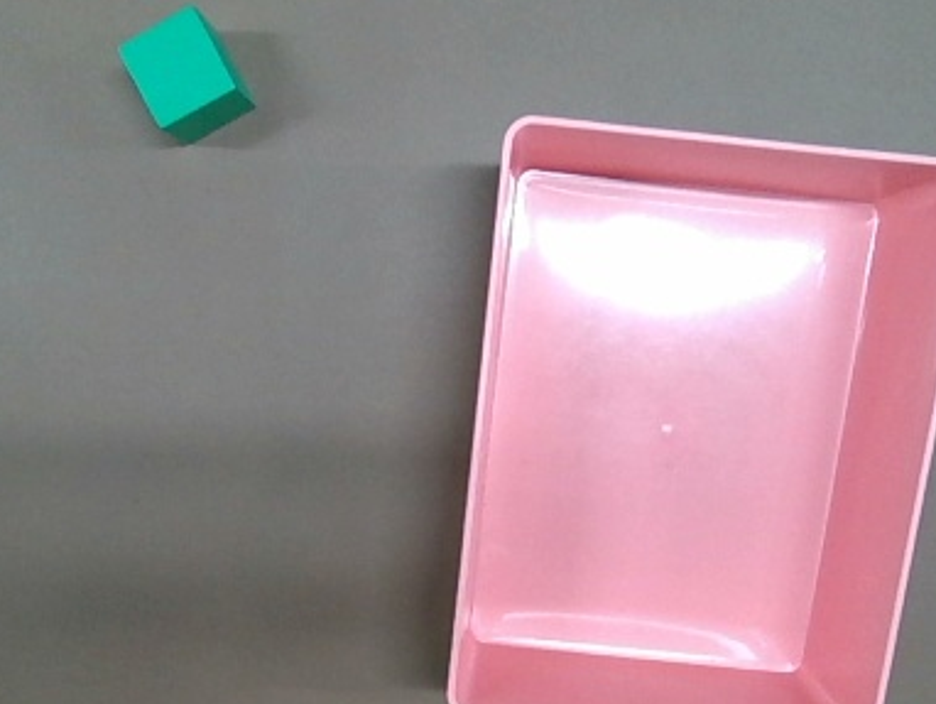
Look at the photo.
1. Suppose I mirror this picture across its vertical axis. Would the pink tray located at (724,315) then appear on the left or right?
Left.
2. With col = int(2 * x / width), which index would the pink tray located at (724,315) get, column 1 or column 0?
Column 1.
